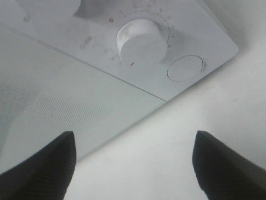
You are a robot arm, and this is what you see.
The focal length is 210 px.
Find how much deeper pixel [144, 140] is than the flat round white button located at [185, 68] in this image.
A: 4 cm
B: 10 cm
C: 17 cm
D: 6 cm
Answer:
D
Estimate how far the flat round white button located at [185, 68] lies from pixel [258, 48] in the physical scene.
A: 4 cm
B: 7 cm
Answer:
B
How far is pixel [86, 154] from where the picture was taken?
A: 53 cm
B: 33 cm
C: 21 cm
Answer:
B
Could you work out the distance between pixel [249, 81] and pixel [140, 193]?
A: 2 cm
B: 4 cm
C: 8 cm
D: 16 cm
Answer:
D
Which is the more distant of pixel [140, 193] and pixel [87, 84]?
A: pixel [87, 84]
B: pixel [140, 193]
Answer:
B
